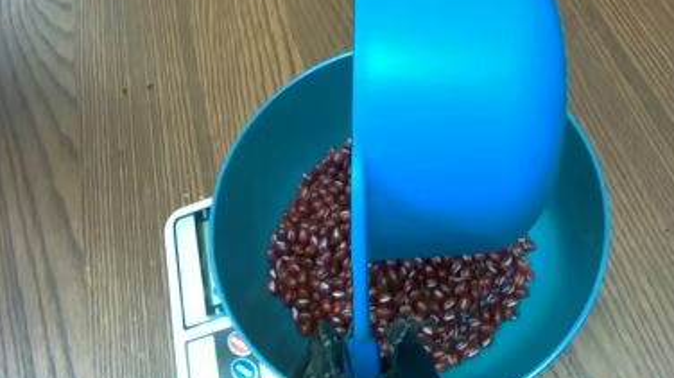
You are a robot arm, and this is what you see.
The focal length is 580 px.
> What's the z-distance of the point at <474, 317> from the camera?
about 27.5cm
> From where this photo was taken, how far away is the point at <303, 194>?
about 30.4cm
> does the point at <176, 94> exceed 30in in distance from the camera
no
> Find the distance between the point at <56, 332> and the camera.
about 36.2cm
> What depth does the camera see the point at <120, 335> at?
about 35.4cm
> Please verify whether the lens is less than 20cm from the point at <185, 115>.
no
